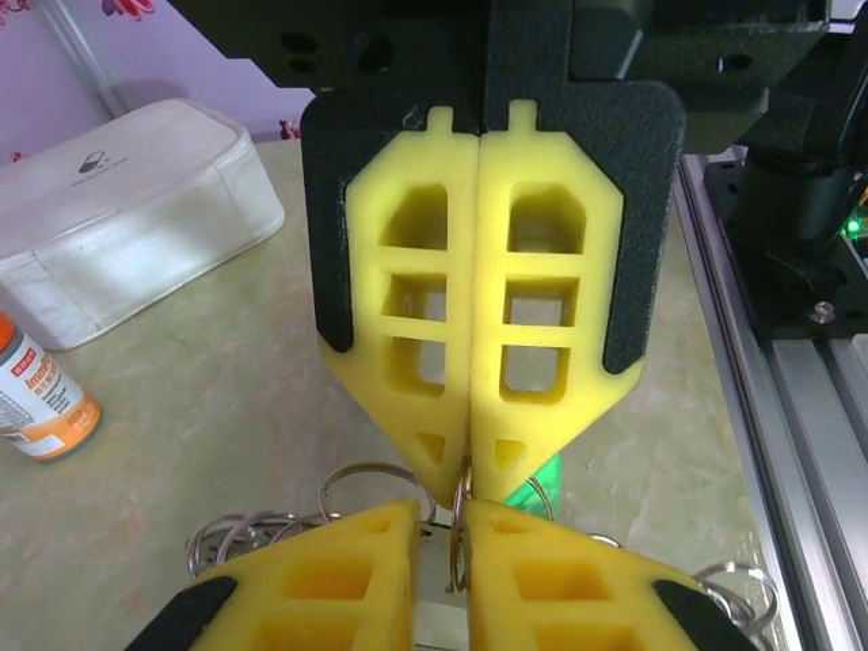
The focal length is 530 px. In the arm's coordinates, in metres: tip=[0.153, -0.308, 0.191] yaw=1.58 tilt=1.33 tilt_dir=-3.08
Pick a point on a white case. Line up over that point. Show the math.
White case: pixel (122, 213)
Going straight down, the gripper lands at: (440, 491)
Gap right in the image ~ -0.287 m
Gap up in the image ~ 0.323 m
Image right, in the arm's axes = (cos(yaw), sin(yaw)) = (cos(1.58), sin(1.58)) = (-0.009, 1.000)
Image up, in the arm's axes = (-sin(yaw), cos(yaw)) = (-1.000, -0.009)
Move = gap right * image right + gap up * image up = -0.287 * (-0.009, 1.000) + 0.323 * (-1.000, -0.009) = (-0.320, -0.290) m
Target = tip + move = (0.153, -0.308) + (-0.320, -0.290) = (-0.167, -0.598) m
Length of the move = sqrt((-0.320)**2 + (-0.290)**2) = 0.432 m
Lined up already (within 0.02 m)? 0.432 >= 0.02, so no
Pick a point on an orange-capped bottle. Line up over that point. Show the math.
Orange-capped bottle: pixel (49, 417)
Going straight down, the gripper lands at: (440, 491)
Gap right in the image ~ -0.293 m
Gap up in the image ~ 0.157 m
Image right, in the arm's axes = (cos(yaw), sin(yaw)) = (cos(1.58), sin(1.58)) = (-0.009, 1.000)
Image up, in the arm's axes = (-sin(yaw), cos(yaw)) = (-1.000, -0.009)
Move = gap right * image right + gap up * image up = -0.293 * (-0.009, 1.000) + 0.157 * (-1.000, -0.009) = (-0.154, -0.294) m
Target = tip + move = (0.153, -0.308) + (-0.154, -0.294) = (-0.001, -0.602) m
Length of the move = sqrt((-0.154)**2 + (-0.294)**2) = 0.332 m
Lined up already (within 0.02 m)? 0.332 >= 0.02, so no
